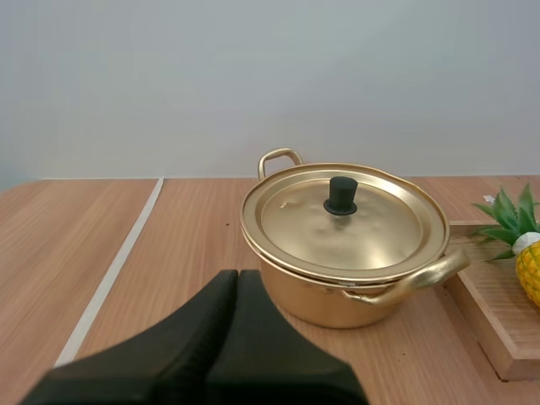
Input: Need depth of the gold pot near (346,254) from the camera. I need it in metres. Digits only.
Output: 0.238
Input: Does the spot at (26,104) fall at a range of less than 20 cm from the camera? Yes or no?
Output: No
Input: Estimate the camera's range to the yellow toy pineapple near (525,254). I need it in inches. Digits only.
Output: 10.7
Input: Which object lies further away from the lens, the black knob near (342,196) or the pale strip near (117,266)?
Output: pale strip
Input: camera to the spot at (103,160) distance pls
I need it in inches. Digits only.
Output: 19.0
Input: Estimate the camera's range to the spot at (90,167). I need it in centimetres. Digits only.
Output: 48.9
